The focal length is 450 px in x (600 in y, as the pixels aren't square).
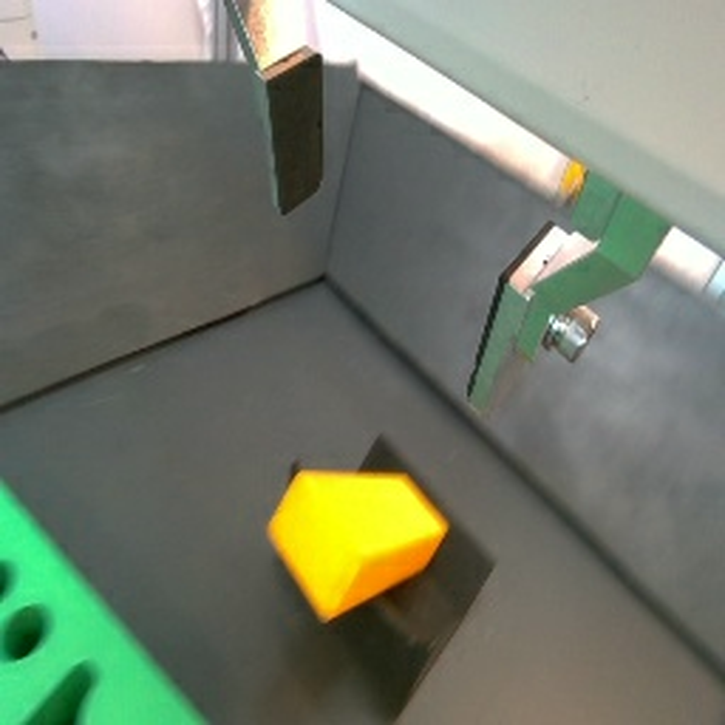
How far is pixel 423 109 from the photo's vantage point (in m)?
0.66

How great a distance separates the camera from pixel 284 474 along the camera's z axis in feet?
1.25

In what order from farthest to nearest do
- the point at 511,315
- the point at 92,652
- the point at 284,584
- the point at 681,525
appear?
the point at 681,525
the point at 284,584
the point at 92,652
the point at 511,315

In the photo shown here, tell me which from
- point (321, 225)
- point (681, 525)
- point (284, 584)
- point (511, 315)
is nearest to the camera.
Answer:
point (511, 315)

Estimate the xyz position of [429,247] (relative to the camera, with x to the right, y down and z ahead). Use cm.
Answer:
(8.9, -10.5, 52.6)

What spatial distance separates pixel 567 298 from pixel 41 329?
0.42 metres

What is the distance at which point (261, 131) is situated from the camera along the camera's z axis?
519 millimetres

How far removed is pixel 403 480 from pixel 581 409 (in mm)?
198

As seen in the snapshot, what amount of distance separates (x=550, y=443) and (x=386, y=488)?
0.21 m

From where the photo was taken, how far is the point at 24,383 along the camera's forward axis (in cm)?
36.4

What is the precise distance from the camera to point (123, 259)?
41.7cm

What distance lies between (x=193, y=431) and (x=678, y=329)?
1.487 ft

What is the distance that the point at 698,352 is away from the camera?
0.41 m

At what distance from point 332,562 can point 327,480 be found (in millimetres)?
38

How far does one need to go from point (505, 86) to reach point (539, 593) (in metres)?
0.36

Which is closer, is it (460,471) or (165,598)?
(165,598)

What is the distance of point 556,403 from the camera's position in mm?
438

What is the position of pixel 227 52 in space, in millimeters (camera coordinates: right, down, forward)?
(-269, -502, 940)

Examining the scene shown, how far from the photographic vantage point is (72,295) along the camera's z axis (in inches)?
15.31

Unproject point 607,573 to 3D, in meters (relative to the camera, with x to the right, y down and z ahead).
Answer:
(0.225, 0.138, 0.390)

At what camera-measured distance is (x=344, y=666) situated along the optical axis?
29.8 centimetres

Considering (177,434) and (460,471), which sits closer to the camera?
(177,434)

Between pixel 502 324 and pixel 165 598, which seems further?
pixel 165 598
